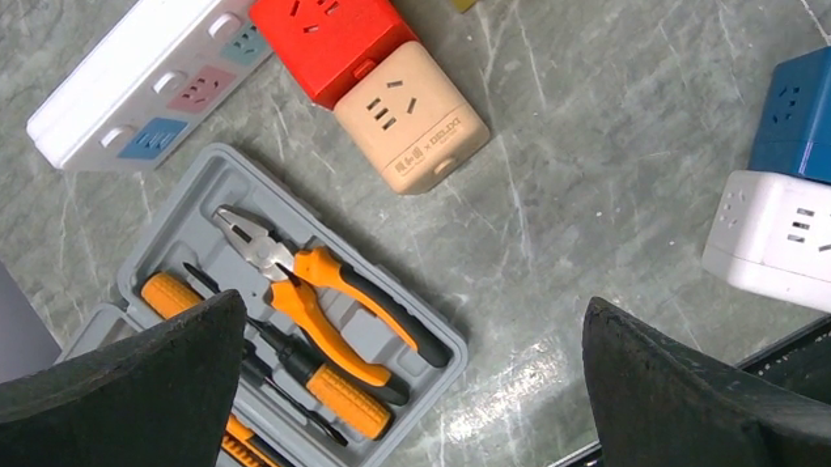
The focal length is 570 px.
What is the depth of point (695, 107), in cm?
31.2
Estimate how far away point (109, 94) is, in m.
0.276
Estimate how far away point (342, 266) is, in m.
0.333
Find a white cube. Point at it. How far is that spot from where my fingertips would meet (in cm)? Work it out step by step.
Where the fingertips would meet: pixel (413, 305), depth ≈ 14.9 cm
White cube: pixel (795, 225), depth ≈ 25.9 cm
Forward = object depth - fingertip depth = 25.9 - 14.9 = 11.0 cm
Right of the fingertips ≈ 17.2 cm
Down from the fingertips ≈ -2.4 cm
Total distance = √(forward² + right² + down²) = √(11.0² + 17.2² + (-2.4)²) = 20.6 cm
